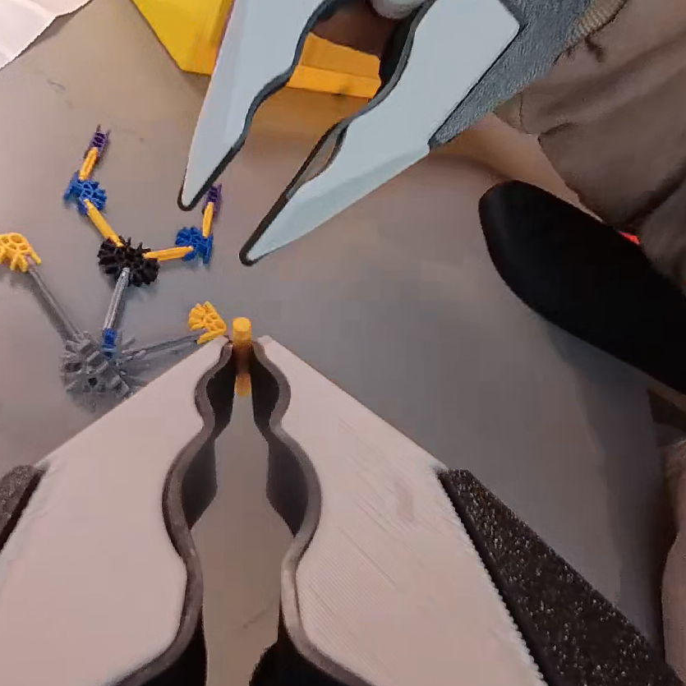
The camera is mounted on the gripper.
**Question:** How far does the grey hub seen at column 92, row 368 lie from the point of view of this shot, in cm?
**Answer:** Estimated at 20.1 centimetres.

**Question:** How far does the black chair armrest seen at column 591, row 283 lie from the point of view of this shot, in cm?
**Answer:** Estimated at 41.9 centimetres.

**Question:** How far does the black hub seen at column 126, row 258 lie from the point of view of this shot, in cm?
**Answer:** Estimated at 23.8 centimetres.

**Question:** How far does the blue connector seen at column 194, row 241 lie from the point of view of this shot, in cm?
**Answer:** Estimated at 27.0 centimetres.

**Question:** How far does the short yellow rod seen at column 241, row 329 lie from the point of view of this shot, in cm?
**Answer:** Estimated at 13.9 centimetres.

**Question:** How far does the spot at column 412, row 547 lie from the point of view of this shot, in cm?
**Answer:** Estimated at 8.3 centimetres.

